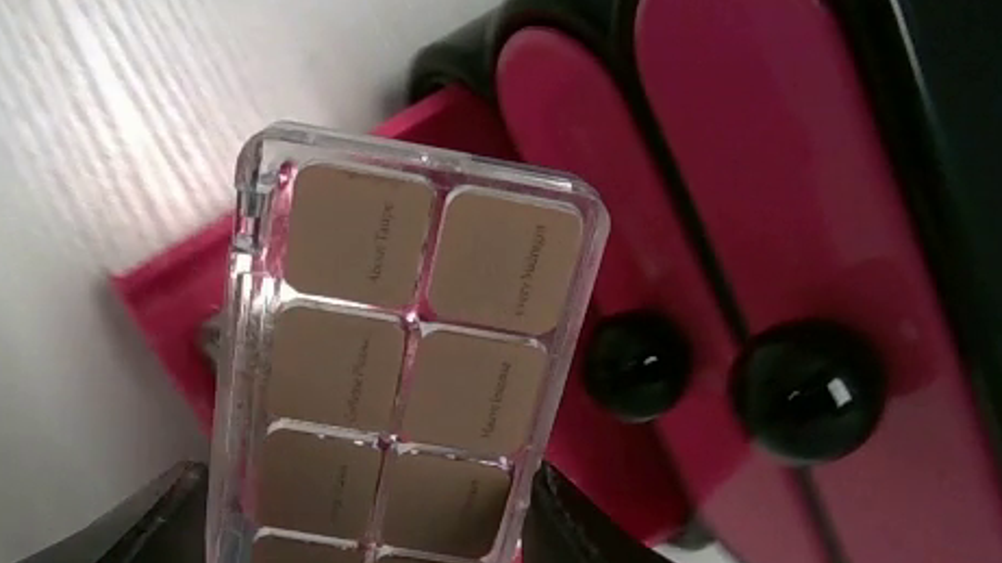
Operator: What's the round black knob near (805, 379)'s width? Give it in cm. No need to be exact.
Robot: 3 cm
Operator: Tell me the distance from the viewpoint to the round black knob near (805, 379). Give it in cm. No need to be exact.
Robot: 17 cm
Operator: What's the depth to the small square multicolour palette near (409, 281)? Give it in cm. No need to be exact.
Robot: 12 cm
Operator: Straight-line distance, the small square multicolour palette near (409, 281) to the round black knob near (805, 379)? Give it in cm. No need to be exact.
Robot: 9 cm
